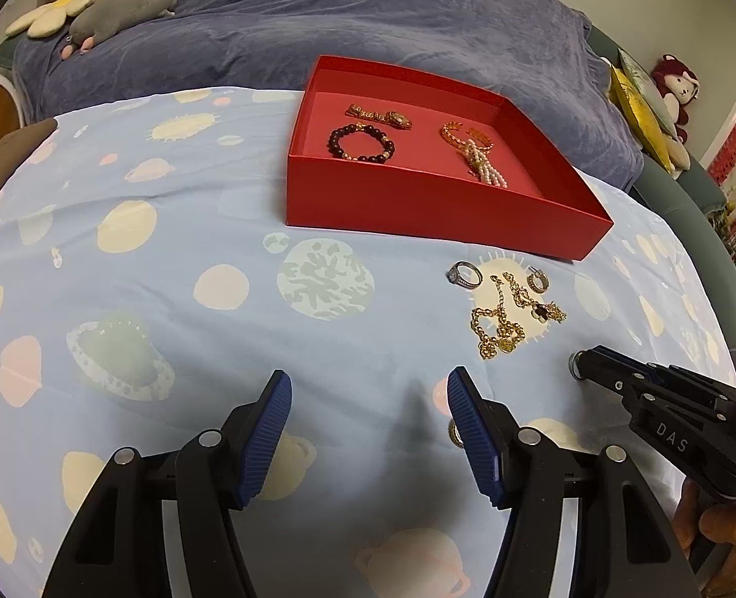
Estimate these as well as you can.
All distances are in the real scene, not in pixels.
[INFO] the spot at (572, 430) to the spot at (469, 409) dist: 10.8 cm
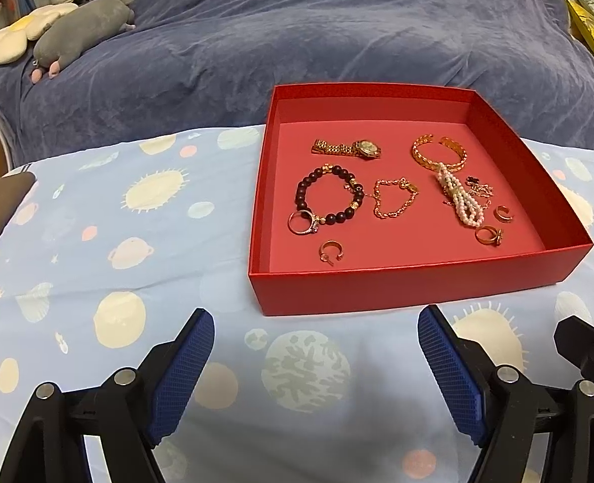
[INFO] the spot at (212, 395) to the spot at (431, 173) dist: 26.3 cm
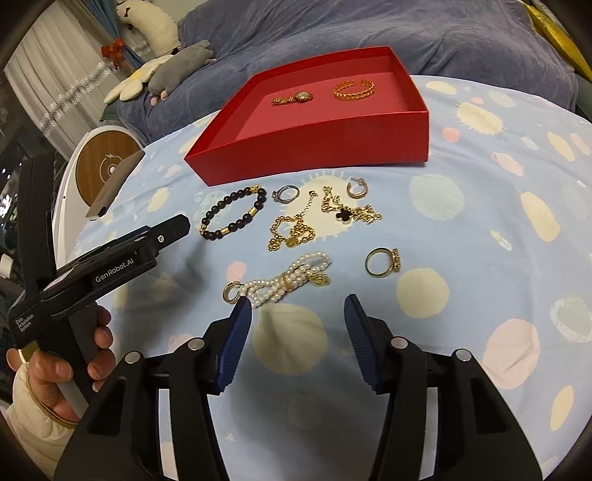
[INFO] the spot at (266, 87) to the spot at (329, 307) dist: 38.4 cm
